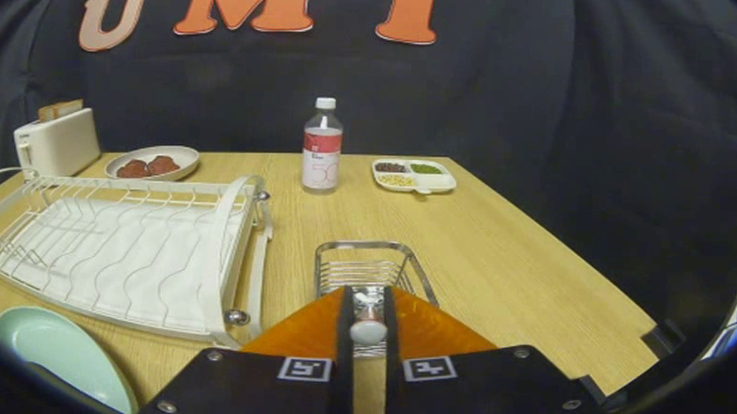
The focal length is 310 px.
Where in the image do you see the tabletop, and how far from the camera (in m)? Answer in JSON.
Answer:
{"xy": [502, 258], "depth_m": 0.365}

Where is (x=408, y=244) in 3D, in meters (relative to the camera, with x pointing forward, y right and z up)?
(0.383, 0.050, -0.054)

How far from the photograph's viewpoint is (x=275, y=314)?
0.252m

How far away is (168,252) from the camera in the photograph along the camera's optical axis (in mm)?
300

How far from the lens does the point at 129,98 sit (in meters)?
0.571

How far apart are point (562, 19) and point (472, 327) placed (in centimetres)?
96.4

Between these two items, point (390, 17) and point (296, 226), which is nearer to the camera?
point (296, 226)

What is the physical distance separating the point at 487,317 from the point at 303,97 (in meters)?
0.626

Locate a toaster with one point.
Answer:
[56,141]

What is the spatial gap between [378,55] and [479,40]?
0.272m

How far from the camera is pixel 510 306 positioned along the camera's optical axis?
0.281m

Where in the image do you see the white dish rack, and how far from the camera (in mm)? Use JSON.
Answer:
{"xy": [117, 248], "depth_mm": 282}

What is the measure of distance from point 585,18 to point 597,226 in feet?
2.336

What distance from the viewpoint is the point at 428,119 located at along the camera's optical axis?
726 mm

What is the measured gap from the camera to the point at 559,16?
60.4 centimetres

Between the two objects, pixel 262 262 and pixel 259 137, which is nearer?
pixel 262 262

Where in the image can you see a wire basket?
[370,269]

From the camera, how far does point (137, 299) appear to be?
0.737 ft

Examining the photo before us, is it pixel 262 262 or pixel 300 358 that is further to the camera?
pixel 262 262

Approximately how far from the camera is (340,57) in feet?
2.035

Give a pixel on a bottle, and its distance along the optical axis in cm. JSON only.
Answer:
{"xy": [322, 146], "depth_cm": 44.1}

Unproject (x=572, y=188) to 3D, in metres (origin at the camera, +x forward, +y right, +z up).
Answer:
(0.769, 0.605, 0.050)

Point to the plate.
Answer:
(63, 352)
